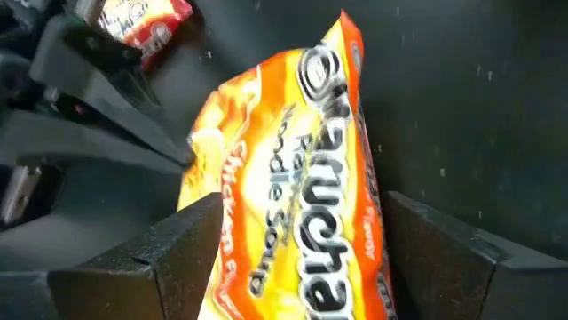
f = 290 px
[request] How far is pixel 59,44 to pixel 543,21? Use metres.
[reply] Best guess: 0.208 m.
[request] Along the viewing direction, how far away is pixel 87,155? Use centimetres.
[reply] 15.2 cm.
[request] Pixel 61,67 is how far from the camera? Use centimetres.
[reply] About 13.6 cm from the camera.
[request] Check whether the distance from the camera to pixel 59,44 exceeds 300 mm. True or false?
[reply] false
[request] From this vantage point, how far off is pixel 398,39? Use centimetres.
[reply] I'd estimate 14.5 cm.
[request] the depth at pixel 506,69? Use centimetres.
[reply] Maybe 11.6 cm.
